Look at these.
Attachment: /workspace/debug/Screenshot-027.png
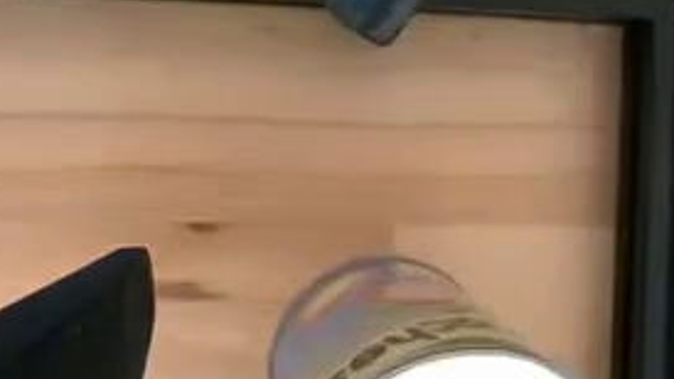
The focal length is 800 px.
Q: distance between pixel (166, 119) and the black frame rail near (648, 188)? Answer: 15.1 centimetres.
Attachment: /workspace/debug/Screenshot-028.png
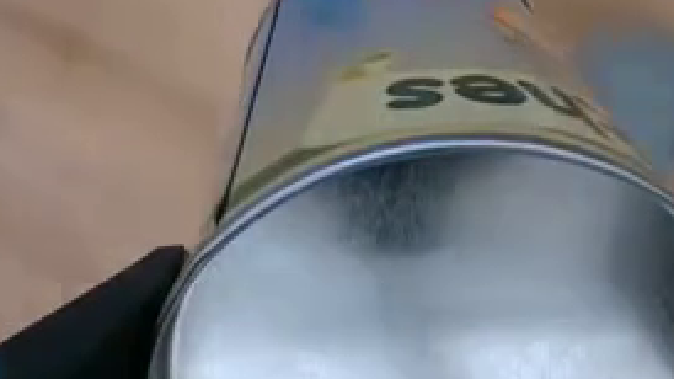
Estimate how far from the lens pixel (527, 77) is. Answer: 10.9 centimetres.
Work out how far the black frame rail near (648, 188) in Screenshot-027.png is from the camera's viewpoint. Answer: 24.7 centimetres.
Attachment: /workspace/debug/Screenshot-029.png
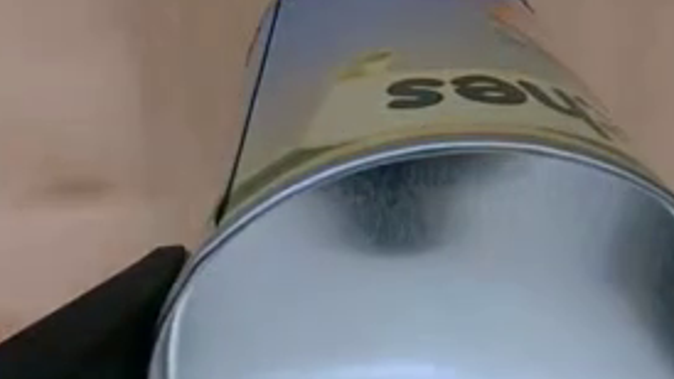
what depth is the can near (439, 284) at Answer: 9.7 centimetres.
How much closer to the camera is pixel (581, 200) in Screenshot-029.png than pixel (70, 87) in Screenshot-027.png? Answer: 14.9 centimetres.
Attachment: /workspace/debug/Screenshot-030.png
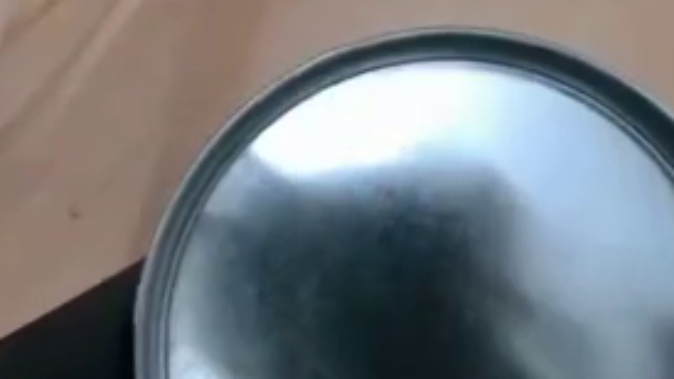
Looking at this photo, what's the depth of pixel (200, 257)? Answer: 8.4 centimetres.
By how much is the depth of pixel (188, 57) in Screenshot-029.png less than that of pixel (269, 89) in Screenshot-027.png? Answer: 4.2 centimetres.
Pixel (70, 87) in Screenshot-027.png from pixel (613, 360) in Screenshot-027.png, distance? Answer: 19.2 centimetres.
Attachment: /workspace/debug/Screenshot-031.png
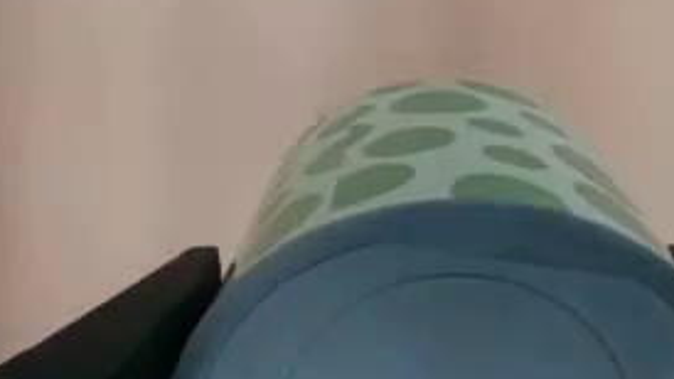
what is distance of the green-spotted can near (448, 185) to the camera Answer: 8.4 centimetres.
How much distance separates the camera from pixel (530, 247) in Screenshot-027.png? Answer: 25.6 centimetres.
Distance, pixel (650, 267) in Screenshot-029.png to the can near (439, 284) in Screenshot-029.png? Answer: 2.5 centimetres.
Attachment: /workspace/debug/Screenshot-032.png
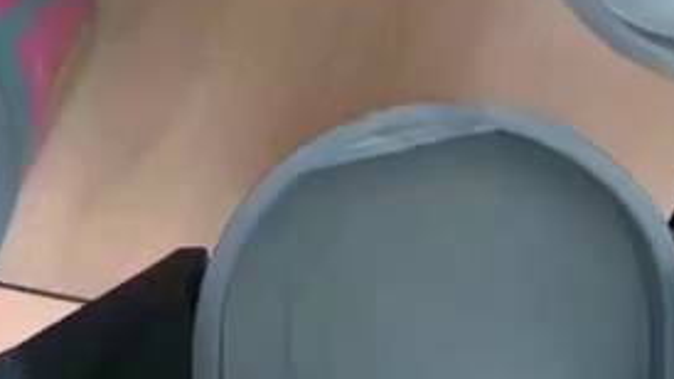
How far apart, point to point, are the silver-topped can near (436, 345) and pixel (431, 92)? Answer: 6.6 centimetres.
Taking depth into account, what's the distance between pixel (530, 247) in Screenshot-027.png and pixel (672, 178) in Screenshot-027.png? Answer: 5.0 centimetres.
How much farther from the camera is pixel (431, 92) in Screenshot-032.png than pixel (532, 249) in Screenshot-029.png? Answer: 6.1 centimetres.
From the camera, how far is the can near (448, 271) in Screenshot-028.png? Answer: 10.1 centimetres.
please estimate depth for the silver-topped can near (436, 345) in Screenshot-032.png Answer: 10.5 centimetres.
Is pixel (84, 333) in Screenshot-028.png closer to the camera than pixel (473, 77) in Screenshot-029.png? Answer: Yes.
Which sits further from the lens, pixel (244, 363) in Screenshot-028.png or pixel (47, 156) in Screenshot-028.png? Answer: Pixel (47, 156) in Screenshot-028.png.
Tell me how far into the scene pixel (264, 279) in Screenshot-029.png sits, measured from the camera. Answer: 9.4 centimetres.
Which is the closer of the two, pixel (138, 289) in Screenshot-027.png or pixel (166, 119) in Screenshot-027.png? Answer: Pixel (138, 289) in Screenshot-027.png.
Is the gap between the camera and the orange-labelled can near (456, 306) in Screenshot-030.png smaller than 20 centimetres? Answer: Yes.
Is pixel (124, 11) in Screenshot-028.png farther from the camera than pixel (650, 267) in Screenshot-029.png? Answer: Yes.
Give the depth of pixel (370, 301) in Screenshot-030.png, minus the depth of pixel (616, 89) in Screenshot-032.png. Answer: -7.7 centimetres.
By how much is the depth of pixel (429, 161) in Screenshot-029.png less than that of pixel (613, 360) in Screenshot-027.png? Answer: 16.8 centimetres.
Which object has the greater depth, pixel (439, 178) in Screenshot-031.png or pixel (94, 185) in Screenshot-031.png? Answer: Pixel (94, 185) in Screenshot-031.png.
